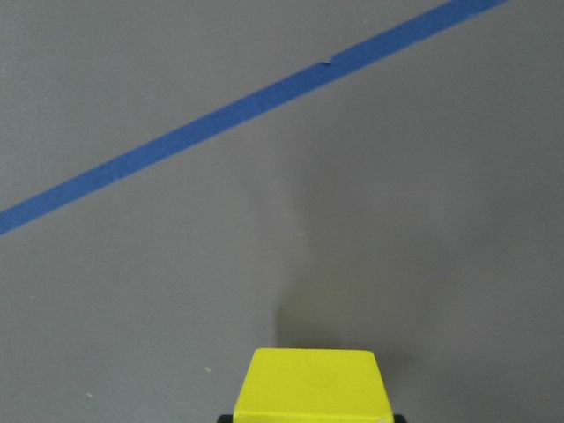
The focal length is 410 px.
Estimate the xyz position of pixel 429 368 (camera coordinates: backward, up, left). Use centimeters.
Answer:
(-18.8, -7.1, -6.8)

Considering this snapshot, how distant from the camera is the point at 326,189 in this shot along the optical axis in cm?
18.6

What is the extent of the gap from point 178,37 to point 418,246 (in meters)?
0.148

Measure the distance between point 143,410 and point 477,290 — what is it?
0.170 metres

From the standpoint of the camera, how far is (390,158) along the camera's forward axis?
0.183 meters

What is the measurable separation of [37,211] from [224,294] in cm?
10.3

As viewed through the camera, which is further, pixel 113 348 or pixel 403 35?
pixel 113 348

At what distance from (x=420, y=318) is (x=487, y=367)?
0.038 meters

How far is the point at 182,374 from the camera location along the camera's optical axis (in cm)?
19.9

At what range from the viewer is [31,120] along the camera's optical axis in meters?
0.205

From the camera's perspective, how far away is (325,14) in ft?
0.606

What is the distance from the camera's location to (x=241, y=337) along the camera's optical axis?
19.4 centimetres

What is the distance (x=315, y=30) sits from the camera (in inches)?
7.32

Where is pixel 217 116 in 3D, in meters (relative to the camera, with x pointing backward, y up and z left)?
(-0.192, 0.045, 0.030)

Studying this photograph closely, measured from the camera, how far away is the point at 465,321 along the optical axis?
0.607 feet

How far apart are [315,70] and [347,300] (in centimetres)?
10.6

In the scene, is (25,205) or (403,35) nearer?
(403,35)

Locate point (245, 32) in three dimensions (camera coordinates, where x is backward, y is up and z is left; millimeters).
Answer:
(-189, 84, 17)

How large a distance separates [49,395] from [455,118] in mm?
241

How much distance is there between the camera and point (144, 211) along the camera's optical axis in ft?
0.643
